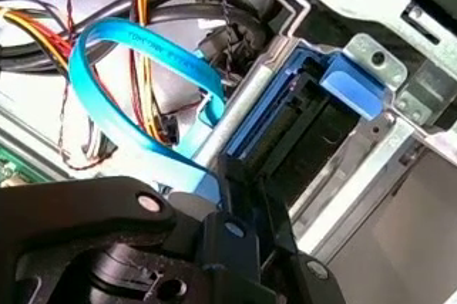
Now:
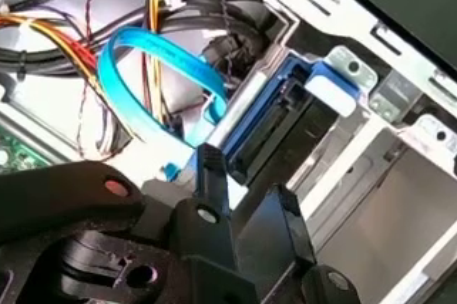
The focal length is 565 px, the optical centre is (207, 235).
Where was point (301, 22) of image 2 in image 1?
[312, 7]
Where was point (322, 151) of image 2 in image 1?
[339, 160]
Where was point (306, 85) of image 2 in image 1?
[322, 82]
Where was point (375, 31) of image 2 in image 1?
[406, 15]
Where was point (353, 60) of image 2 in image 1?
[378, 50]
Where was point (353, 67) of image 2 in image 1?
[378, 59]
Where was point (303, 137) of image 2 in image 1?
[318, 143]
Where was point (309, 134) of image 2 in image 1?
[325, 140]
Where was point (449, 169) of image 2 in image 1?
out of view
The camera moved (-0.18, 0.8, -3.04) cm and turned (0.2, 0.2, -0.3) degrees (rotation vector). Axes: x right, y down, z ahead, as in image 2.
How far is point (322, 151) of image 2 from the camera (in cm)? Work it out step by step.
Same point in image 1: (339, 160)
Lens distortion: small
With the camera's turn undone = (339, 160) rotated by (-0.2, -0.2, 0.3) degrees = (337, 163)
Disparity in x = 337 - 322 = 15 px
Pixels from centre = 337 - 207 = 130 px
Depth = (focal length × move right - pixels from centre × move ahead) / disparity = (565 × (-0.18) - 130 × (-3.04)) / 15 = (-101.7 - (-395.2)) / 15 = 293.5 / 15 = 19.6 cm
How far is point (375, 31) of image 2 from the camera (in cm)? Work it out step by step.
Same point in image 1: (406, 15)
Lens distortion: small
With the camera's turn undone = (406, 15) rotated by (-0.2, -0.2, 0.3) degrees = (405, 19)
Disparity in x = 405 - 375 = 30 px
Pixels from centre = 405 - 207 = 198 px
Depth = (focal length × move right - pixels from centre × move ahead) / disparity = (565 × (-0.18) - 198 × (-3.04)) / 30 = (-101.7 - (-601.92)) / 30 = 500.22 / 30 = 16.7 cm
